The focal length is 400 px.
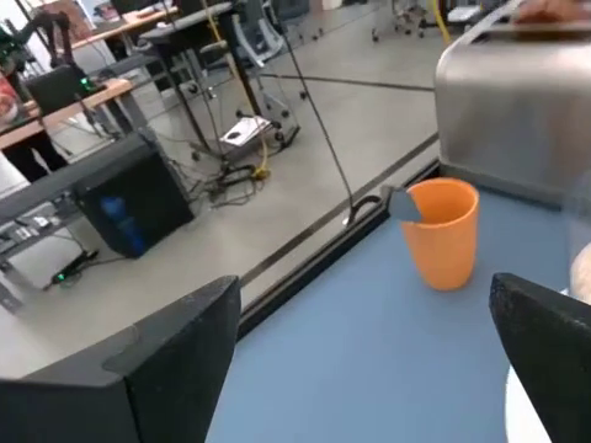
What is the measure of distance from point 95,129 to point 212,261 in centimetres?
135.4

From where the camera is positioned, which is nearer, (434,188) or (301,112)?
(434,188)

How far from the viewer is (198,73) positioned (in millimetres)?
3289

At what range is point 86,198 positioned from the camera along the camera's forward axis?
2.187m

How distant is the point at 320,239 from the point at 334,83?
246.9 centimetres

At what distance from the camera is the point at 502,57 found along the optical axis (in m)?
0.431

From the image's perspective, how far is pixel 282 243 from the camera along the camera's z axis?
6.900ft

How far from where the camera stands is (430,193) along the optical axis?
0.422 meters

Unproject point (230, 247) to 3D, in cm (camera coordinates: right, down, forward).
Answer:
(-35.1, 14.6, 222.8)

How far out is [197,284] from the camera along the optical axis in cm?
205.8

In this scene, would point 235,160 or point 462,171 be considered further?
point 235,160

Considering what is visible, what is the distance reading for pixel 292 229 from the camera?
7.146 feet

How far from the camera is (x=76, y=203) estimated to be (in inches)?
87.63

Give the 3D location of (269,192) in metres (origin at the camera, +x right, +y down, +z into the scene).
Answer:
(-0.165, -0.185, 2.583)

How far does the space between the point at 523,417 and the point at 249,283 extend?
66.47 inches

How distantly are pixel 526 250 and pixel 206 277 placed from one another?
1.813 m

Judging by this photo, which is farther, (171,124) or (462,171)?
(171,124)
